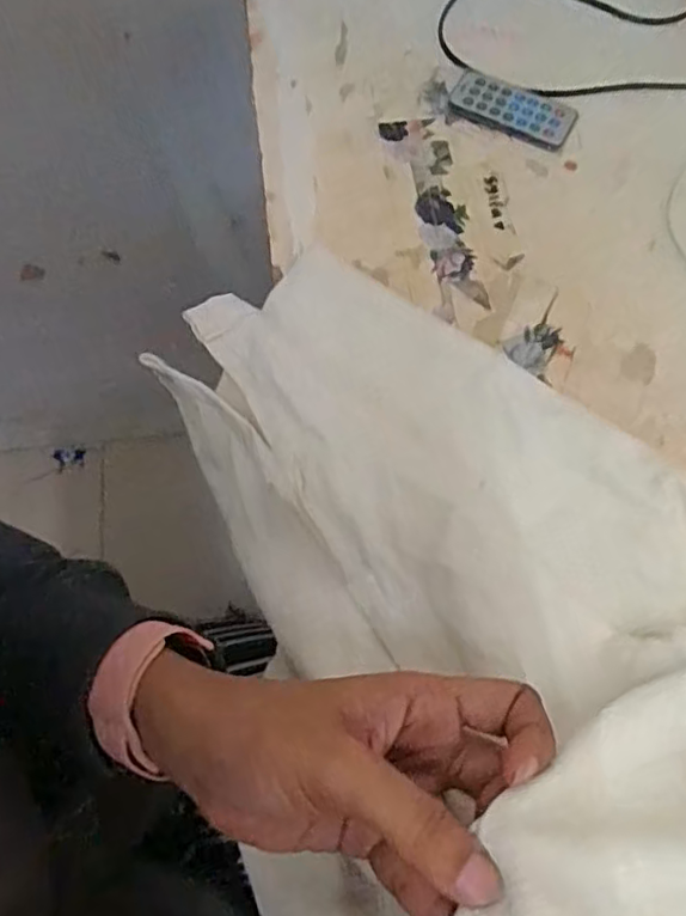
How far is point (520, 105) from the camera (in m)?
0.49
